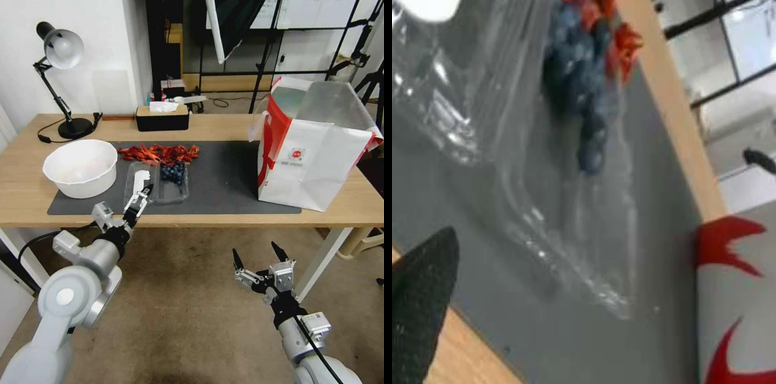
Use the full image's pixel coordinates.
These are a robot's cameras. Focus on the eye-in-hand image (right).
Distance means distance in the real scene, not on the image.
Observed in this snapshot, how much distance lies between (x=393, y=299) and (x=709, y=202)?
2.531 feet

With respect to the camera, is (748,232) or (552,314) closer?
(552,314)

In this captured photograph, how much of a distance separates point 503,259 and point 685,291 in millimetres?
340

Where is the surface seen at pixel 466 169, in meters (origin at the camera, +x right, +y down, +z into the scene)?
(-0.055, -0.008, 0.209)

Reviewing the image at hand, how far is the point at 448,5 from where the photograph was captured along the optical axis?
18.5 centimetres

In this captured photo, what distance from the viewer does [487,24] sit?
202 mm

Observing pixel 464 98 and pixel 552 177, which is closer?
pixel 464 98

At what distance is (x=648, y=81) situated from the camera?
588 millimetres

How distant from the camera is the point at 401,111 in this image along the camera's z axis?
18.2cm

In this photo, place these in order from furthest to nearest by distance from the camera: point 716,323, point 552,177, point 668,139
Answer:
point 668,139 → point 716,323 → point 552,177

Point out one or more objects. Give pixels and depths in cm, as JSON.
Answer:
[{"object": "container", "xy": [567, 130], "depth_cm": 31.3}]

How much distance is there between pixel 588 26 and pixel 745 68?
2658 millimetres

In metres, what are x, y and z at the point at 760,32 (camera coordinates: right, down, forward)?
(1.069, -0.723, 2.606)

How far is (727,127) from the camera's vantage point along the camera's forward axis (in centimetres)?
310.0

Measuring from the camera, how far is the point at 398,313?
0.088m

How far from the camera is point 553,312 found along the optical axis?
0.249 metres

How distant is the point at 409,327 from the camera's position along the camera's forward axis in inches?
3.67

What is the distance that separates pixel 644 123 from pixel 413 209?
37.6cm
